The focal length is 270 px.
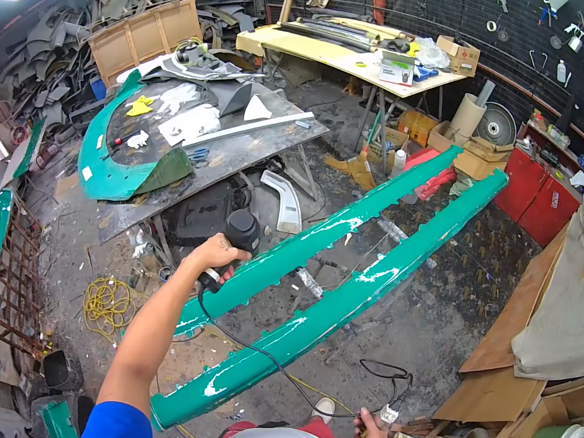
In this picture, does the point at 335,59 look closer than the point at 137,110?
No

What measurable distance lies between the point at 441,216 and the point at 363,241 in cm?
93.2

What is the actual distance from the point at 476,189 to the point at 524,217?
1373mm

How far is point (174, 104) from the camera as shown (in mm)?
1662

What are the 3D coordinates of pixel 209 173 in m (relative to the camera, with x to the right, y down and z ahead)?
(-0.359, -0.200, 1.130)

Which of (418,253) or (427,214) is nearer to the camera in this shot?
(418,253)

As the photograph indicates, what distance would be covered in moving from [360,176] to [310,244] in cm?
147.8

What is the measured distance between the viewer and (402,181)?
45.39 inches

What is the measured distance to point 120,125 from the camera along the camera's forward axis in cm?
160.4

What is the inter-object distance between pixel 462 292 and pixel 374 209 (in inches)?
45.88

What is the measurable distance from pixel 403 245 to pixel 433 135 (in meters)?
1.964

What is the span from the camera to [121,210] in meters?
1.076

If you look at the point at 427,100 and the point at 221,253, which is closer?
the point at 221,253

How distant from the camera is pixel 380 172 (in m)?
2.321

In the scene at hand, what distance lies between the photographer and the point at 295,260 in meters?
0.965

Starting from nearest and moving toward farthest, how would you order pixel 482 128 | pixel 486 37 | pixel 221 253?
pixel 221 253, pixel 486 37, pixel 482 128

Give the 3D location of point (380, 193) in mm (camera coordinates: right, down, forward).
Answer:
(375, -111, 1102)

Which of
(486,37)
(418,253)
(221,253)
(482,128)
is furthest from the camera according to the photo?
(482,128)

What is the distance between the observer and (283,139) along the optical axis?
1266 millimetres

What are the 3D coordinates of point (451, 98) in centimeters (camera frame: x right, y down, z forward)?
(157.0, -120.8, 212.3)

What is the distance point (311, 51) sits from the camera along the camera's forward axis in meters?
2.055

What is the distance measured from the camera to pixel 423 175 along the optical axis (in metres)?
1.190

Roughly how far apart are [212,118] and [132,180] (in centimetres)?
58.0
